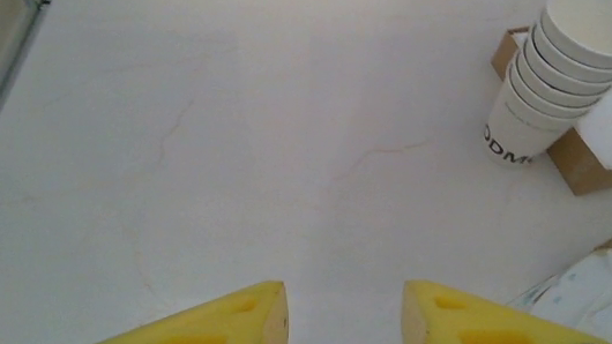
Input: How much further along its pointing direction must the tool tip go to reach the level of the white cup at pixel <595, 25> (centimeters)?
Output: The white cup at pixel <595, 25>: 30.0 cm.
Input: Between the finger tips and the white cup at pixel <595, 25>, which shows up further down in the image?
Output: The finger tips are further down in the image.
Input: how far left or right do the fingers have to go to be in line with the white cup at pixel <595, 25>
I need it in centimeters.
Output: About 20.5 cm to the right, I think.
